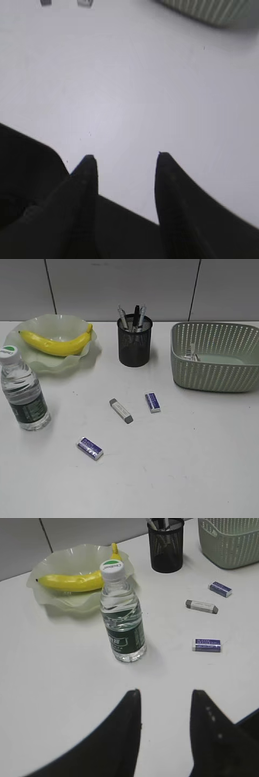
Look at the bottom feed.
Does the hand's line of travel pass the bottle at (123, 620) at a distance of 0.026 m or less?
nope
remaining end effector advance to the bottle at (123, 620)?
Approx. 24.7 cm.
